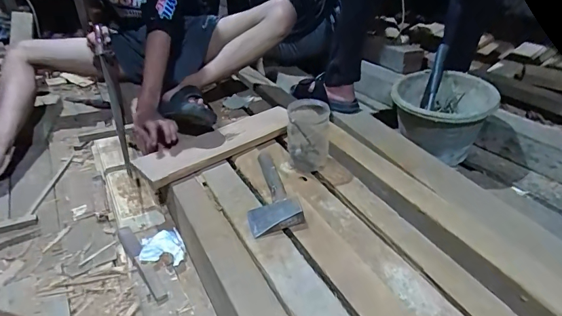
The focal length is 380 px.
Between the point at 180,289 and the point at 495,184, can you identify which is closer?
the point at 180,289

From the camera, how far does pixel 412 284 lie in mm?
636

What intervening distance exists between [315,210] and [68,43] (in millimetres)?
1046

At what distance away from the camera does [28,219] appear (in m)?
0.899

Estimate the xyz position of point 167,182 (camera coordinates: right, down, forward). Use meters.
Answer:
(-0.258, 0.055, 0.864)

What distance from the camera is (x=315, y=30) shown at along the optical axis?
1486 millimetres

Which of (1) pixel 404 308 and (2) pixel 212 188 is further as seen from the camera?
(2) pixel 212 188

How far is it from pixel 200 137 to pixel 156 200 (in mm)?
203

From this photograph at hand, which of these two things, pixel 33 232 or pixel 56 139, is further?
pixel 56 139

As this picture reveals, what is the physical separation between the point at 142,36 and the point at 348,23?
71.9 centimetres

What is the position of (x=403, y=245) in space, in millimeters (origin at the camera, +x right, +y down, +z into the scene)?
(234, 168, 722)

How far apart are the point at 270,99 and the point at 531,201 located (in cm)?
83.8

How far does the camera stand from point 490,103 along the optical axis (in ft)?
3.396

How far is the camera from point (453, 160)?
1.088m

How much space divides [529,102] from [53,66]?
1.721m

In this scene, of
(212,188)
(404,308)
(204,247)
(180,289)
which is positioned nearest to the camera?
(404,308)

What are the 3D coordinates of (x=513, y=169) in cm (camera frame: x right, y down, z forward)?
(65.9, 3.2, 107.2)

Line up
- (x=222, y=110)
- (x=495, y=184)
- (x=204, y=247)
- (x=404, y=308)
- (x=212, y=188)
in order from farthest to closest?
(x=222, y=110), (x=495, y=184), (x=212, y=188), (x=204, y=247), (x=404, y=308)

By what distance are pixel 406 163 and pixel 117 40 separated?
3.732 ft

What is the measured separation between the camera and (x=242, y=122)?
1.057 m

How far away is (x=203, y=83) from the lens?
1.095 metres

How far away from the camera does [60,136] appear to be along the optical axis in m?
1.286

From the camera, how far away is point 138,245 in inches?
33.25
